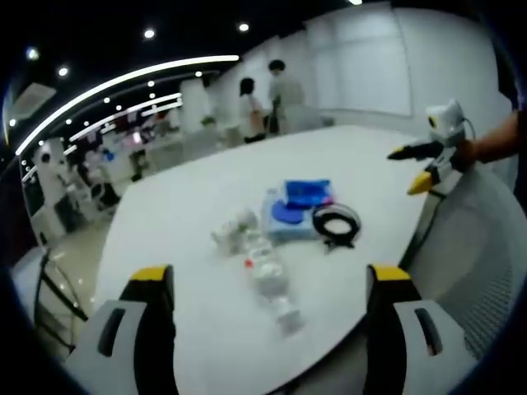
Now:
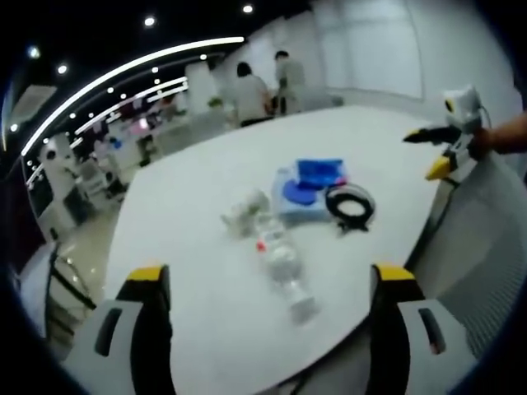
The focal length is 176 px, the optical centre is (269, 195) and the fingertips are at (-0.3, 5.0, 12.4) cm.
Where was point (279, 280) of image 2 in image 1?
[267, 295]
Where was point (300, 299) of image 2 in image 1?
[286, 311]
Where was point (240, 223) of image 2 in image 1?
[229, 241]
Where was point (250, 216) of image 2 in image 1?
[240, 234]
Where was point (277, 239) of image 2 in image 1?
[265, 256]
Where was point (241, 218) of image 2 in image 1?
[231, 236]
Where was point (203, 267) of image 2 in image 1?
[194, 282]
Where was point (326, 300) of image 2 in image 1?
[312, 313]
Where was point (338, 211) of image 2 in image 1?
[325, 229]
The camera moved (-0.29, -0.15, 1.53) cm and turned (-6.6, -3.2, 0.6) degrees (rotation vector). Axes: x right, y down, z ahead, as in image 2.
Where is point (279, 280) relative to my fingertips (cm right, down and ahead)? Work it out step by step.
Same point in image 1: (267, 295)
Lens distortion: too large to triangulate
Estimated depth: about 22.4 cm
Right of the camera: about 1.4 cm
Down from the camera: about 12.0 cm
Offset = (right, down, depth) - fingertips = (1.4, 12.0, 22.4) - (-0.3, 5.0, 12.4) = (1.7, 7.0, 10.0) cm
Between the fingers? no
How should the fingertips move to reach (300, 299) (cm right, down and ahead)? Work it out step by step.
Same point in image 1: (286, 311)
Lens distortion: too large to triangulate
Estimated depth: about 18.6 cm
Right of the camera: about 3.8 cm
Down from the camera: about 12.8 cm
Offset = (right, down, depth) - fingertips = (3.8, 12.8, 18.6) - (-0.3, 5.0, 12.4) = (4.1, 7.8, 6.2) cm
Between the fingers? no
